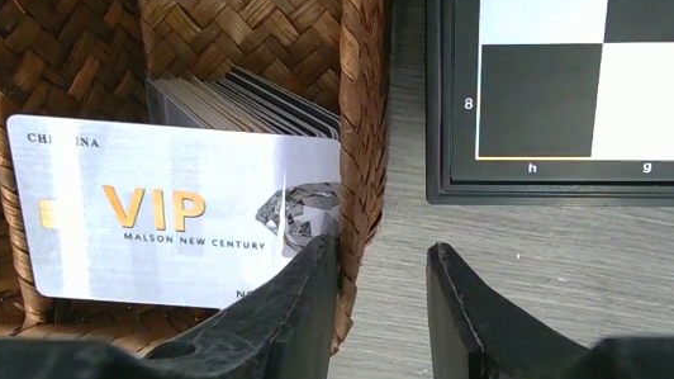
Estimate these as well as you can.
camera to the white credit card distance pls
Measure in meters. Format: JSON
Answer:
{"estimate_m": 0.146}
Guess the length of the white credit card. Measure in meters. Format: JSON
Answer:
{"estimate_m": 0.086}
